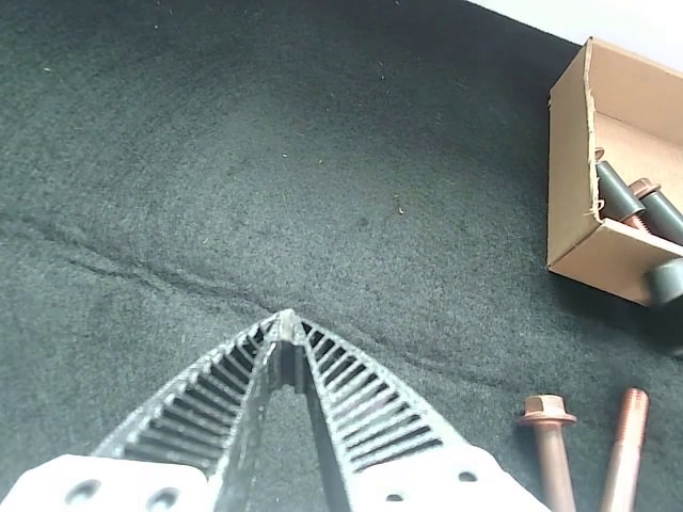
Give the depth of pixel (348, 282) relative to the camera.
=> 19.8 cm.
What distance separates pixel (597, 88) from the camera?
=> 30.6 cm.
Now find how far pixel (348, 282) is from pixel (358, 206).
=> 4.1 cm.
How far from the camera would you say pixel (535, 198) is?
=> 25.6 cm.
